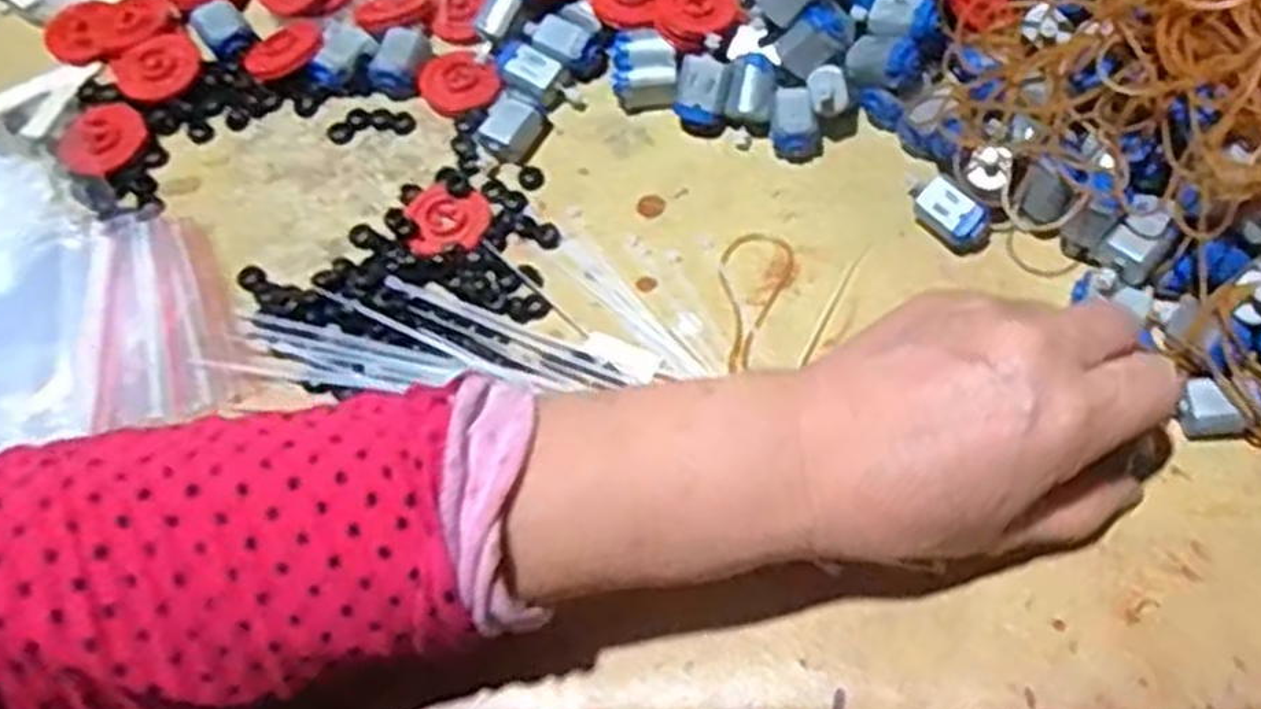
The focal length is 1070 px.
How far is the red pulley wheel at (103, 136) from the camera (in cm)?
43.2
